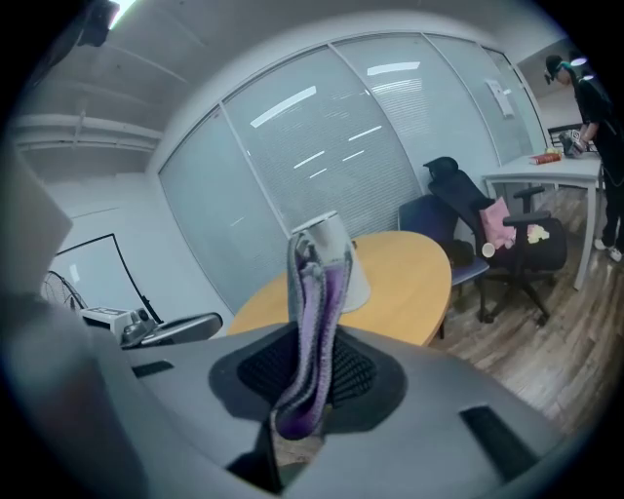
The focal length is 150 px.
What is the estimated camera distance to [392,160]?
90.0cm

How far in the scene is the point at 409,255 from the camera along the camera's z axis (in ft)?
1.568

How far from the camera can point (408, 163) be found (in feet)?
2.908

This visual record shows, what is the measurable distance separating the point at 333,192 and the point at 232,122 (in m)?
1.071

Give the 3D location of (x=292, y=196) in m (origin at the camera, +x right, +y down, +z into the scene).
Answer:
(-0.160, -0.402, 1.066)

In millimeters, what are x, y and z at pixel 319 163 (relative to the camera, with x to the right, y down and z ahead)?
(43, -626, 974)

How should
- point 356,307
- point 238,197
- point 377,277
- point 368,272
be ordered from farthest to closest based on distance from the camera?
point 238,197 > point 368,272 > point 377,277 > point 356,307

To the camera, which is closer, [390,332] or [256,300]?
[390,332]

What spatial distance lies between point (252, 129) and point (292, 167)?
491mm

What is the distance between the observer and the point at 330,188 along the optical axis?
1019 millimetres

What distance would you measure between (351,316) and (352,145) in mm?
1085

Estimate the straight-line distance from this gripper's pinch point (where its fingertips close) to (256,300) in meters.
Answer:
0.829

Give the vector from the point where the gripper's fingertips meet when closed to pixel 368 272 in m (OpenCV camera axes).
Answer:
(0.210, 0.031, 0.419)

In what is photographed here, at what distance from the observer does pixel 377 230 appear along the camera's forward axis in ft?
3.489

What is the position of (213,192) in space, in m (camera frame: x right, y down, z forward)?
(-0.890, -0.510, 1.115)

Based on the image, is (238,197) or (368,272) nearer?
(368,272)

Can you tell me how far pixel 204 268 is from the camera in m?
1.360

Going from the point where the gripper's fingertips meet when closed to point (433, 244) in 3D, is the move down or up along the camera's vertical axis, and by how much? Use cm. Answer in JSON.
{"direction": "up", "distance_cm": 7.4}

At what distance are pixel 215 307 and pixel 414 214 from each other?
2.009 meters

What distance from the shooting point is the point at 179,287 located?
43.19 inches

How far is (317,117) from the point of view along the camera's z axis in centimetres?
87.0

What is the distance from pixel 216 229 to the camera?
1.210 metres

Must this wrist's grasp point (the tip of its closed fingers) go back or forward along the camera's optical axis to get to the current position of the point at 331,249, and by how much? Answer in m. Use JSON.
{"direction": "forward", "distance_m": 0.224}

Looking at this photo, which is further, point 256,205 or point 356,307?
point 256,205

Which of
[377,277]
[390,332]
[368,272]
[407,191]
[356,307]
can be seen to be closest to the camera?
[390,332]

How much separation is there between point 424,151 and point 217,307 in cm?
239.4

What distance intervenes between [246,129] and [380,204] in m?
1.226
